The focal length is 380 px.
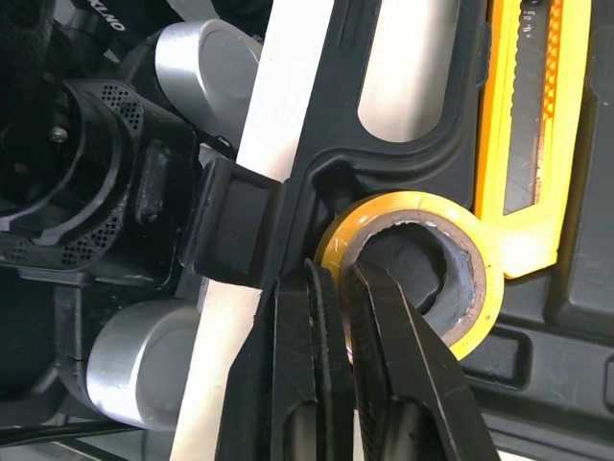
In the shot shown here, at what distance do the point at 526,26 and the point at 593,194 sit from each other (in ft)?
0.195

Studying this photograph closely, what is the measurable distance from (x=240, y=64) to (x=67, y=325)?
0.228 meters

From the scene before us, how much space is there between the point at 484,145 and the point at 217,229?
85mm

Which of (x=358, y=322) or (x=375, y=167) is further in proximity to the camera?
(x=375, y=167)

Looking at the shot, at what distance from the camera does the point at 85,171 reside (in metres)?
0.192

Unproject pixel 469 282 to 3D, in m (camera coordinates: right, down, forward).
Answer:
(0.043, 0.013, 0.098)

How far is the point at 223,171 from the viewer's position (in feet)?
0.312

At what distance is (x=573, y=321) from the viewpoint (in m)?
0.100

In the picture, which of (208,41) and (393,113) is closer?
(393,113)

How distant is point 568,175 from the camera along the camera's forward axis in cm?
10.9

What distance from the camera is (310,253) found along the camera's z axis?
109 mm

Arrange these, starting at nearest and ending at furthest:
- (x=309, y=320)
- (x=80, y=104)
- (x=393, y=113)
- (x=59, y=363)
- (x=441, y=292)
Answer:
(x=309, y=320), (x=441, y=292), (x=393, y=113), (x=80, y=104), (x=59, y=363)

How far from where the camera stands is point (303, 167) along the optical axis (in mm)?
108

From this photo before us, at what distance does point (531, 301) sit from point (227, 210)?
88 millimetres

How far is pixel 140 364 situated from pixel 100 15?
377mm

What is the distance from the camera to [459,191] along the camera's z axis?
11.1 centimetres

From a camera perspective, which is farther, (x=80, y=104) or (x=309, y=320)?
(x=80, y=104)

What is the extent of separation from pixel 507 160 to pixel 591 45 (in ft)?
0.148

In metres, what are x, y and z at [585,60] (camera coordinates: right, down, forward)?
(0.086, -0.052, 0.114)

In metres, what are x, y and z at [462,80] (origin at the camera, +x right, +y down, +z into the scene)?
(0.048, -0.046, 0.113)

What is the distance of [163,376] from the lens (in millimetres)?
240

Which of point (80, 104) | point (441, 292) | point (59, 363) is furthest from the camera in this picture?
point (59, 363)

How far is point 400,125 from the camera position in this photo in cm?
13.4
